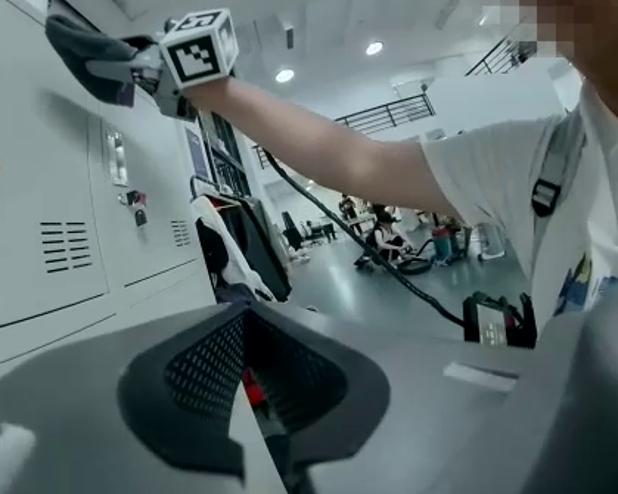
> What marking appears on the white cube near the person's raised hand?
The white cube bears black, square, blocky marker patterns.
> Depth estimate for the cloth seen at (89, 59), please. Round it.
5 inches
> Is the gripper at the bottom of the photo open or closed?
The dark jaws of the gripper are open, with a visible gap between them.
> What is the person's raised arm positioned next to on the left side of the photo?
The raised arm is next to a pale cabinet with vents and a lock.
